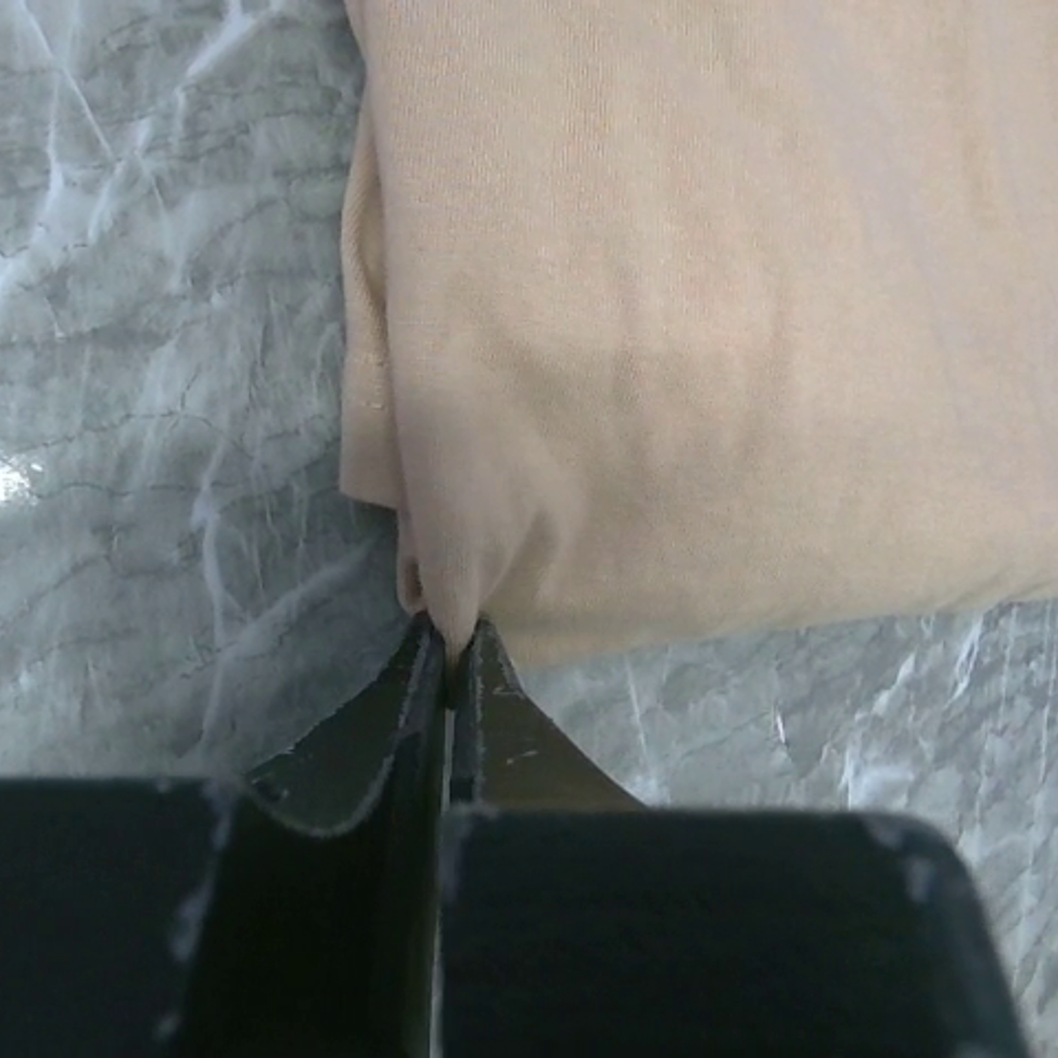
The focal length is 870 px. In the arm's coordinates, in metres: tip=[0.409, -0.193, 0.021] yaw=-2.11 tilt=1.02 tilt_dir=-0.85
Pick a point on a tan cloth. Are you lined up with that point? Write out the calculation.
Tan cloth: pixel (772, 314)
Where the gripper would land if lowered straight down: (443, 635)
Offset right in the picture ≈ 0.058 m
Offset up in the picture ≈ 0.061 m
Picture right, in the arm's axes = (cos(yaw), sin(yaw)) = (cos(-2.11), sin(-2.11)) = (-0.513, -0.858)
Picture up, in the arm's axes = (-sin(yaw), cos(yaw)) = (0.858, -0.513)
Move = offset right * picture right + offset up * picture up = 0.058 * (-0.513, -0.858) + 0.061 * (0.858, -0.513) = (0.023, -0.081) m
New position = tip + move = (0.409, -0.193) + (0.023, -0.081) = (0.432, -0.274) m
Length of the move = sqrt(0.023^2 + (-0.081)^2) = 0.084 m
Lined up (within 0.02 m)? 0.084 >= 0.02, so no
